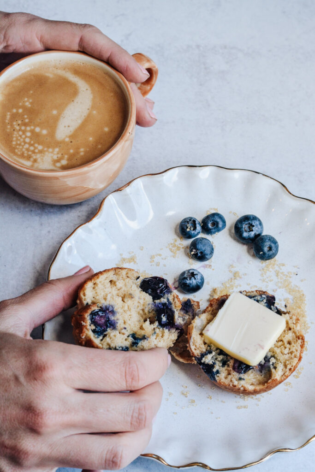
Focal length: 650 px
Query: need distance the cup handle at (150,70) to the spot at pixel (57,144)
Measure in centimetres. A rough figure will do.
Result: 10 cm
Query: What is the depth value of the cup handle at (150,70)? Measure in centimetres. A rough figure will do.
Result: 44 cm
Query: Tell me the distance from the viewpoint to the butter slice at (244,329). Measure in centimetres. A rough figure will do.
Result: 36 cm
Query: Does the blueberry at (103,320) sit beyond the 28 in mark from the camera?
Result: no
